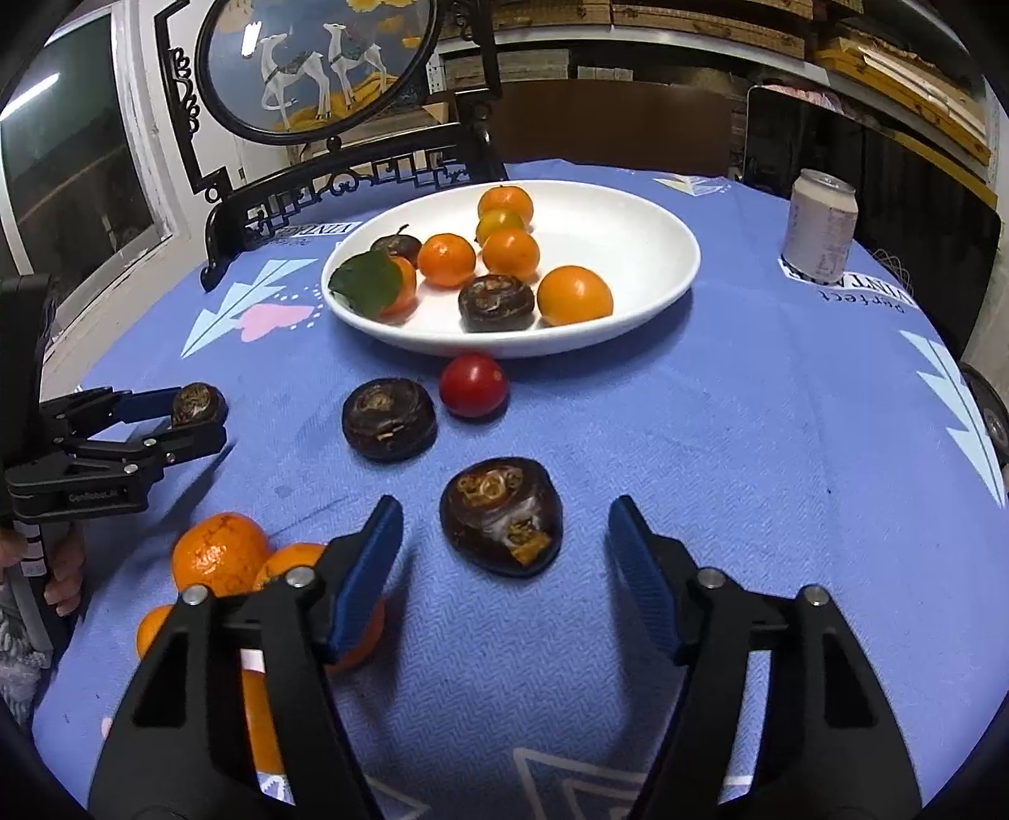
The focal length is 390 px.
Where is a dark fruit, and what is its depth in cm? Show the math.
Pixel: (499, 511)
Edge pixels: (440, 517), (562, 517)
Apparent size = 562 − 440 = 122 px
True size ≈ 4.1 cm
Depth = focal length × true size ÷ apparent size = 390 × 4.1 ÷ 122 = 13.1 cm
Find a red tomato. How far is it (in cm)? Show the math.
Pixel: (474, 385)
Edge pixels: (451, 361), (493, 411)
Apparent size = √((493 − 451)² + (411 − 361)²) = 65 px
True size ≈ 2.8 cm
Depth = focal length × true size ÷ apparent size = 390 × 2.8 ÷ 65 = 16.8 cm
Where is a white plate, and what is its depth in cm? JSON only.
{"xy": [618, 234], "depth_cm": 28.1}
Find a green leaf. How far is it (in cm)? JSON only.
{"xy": [369, 280], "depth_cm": 19.2}
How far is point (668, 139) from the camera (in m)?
0.79
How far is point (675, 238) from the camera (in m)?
0.23
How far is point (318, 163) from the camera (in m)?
0.36
